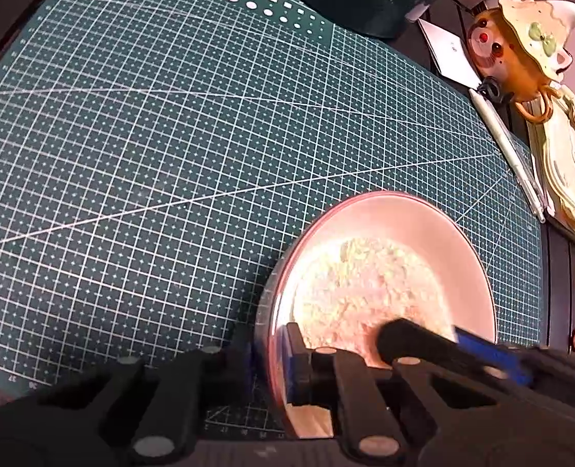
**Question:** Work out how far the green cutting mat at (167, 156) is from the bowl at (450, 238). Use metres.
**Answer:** My estimate is 0.140 m.

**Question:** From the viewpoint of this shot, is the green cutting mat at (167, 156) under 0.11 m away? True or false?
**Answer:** False

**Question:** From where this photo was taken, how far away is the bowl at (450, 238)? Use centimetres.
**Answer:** Its depth is about 16.0 cm.

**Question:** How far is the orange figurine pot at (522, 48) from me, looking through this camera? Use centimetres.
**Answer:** About 29.0 cm from the camera.

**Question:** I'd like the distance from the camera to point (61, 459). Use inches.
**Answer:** The camera is 1.9 in from point (61, 459).

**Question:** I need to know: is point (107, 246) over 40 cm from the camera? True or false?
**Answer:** False

